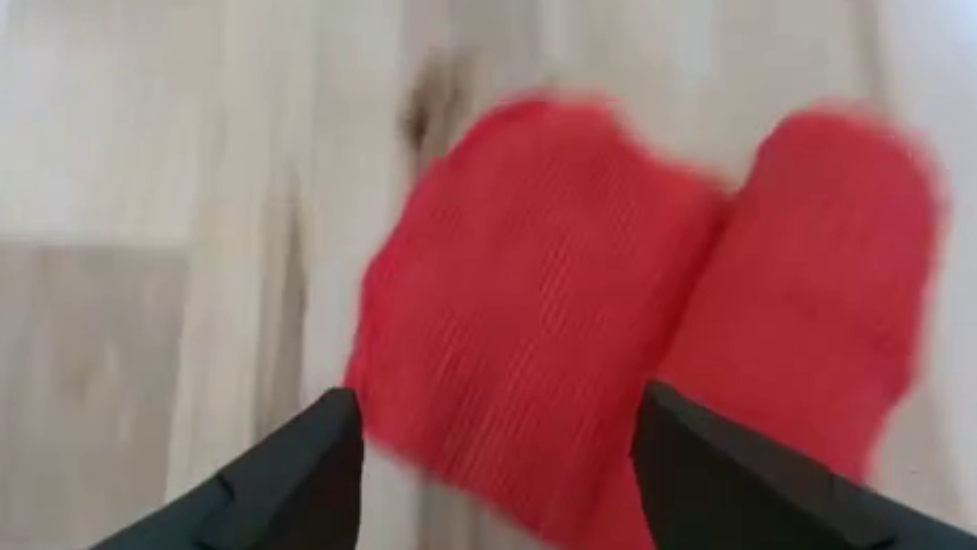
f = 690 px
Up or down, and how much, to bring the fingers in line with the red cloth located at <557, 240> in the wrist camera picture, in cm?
up: 1.9 cm
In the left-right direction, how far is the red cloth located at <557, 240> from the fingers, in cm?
right: 1.4 cm
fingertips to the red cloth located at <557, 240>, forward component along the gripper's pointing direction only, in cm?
about 4.2 cm
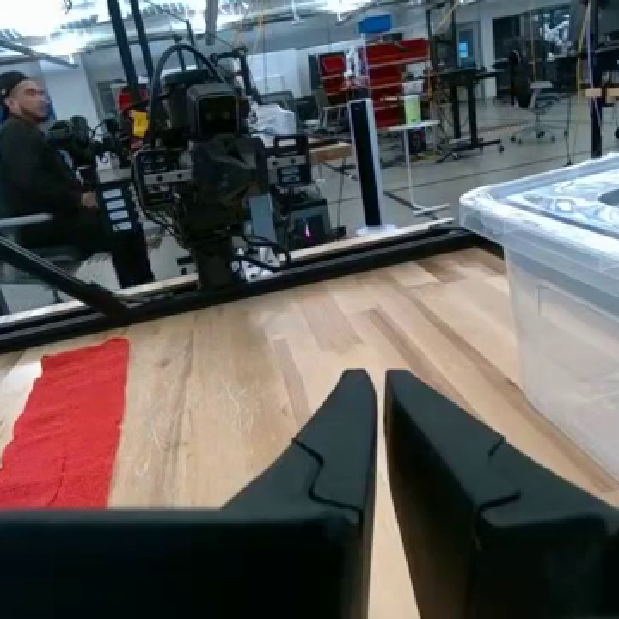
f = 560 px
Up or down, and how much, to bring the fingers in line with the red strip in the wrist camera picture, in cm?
down: 21.9 cm
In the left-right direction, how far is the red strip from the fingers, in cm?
left: 22.4 cm
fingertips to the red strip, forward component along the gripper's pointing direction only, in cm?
about 26.7 cm
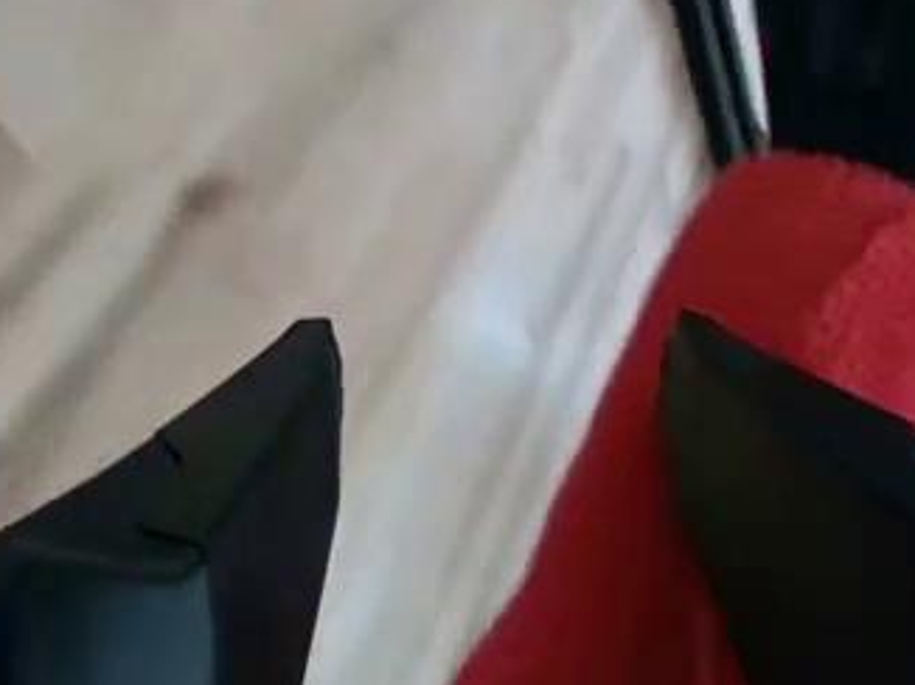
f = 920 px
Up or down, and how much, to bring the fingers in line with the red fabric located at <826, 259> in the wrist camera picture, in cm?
up: 0.9 cm
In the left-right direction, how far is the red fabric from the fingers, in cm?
right: 4.3 cm
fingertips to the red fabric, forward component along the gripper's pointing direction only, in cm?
about 1.2 cm
